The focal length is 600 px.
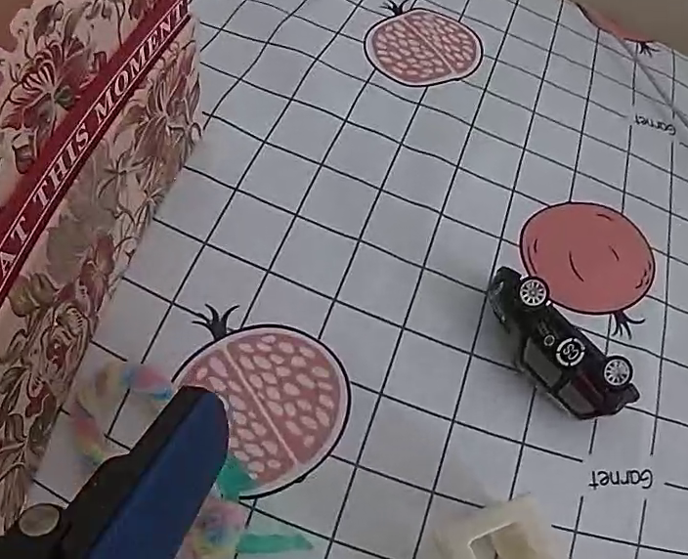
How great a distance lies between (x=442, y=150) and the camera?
0.916 feet

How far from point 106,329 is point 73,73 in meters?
0.105

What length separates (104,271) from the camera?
212 millimetres

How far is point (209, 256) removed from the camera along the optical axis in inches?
9.47

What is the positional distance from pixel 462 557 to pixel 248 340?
11.0 cm

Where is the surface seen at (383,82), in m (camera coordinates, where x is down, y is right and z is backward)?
(-0.100, 0.018, -0.296)

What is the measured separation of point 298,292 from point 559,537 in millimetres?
138

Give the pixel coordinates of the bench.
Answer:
(384,174)

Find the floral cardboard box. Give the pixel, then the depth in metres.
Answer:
[21,234], 0.149 metres

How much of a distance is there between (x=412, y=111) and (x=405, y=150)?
0.026 meters

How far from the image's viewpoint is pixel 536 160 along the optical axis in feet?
0.935

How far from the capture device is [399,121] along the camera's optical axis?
28.5cm

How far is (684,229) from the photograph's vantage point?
27.8cm

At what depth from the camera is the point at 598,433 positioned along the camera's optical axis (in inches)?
8.79

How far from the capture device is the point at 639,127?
30.8 cm

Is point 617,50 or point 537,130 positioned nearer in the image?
point 537,130

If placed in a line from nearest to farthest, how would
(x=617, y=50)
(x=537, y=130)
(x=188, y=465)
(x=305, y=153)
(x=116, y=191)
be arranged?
1. (x=188, y=465)
2. (x=116, y=191)
3. (x=305, y=153)
4. (x=537, y=130)
5. (x=617, y=50)

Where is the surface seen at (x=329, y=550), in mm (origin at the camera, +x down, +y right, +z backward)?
(94, -9, -195)

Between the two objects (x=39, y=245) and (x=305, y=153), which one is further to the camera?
(x=305, y=153)
